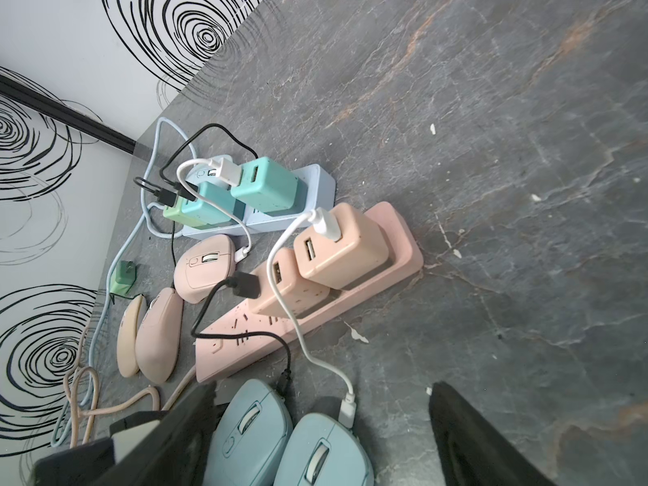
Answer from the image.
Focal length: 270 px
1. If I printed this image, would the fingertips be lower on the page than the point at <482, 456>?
no
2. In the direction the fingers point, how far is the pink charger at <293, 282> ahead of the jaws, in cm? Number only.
6.0
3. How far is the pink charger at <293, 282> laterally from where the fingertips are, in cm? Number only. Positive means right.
-1.8
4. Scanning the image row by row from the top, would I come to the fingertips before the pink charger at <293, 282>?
no
